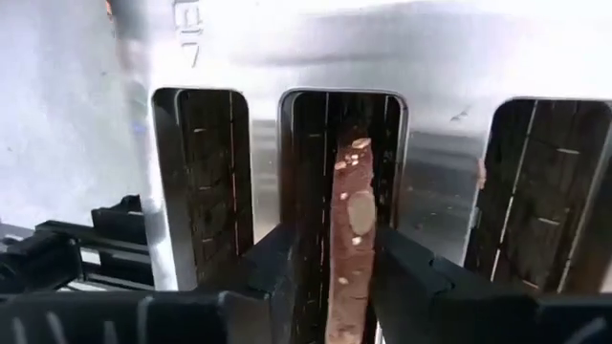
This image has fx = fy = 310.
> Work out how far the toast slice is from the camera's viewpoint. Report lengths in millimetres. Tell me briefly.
It's roughly 80 millimeters from the lens.
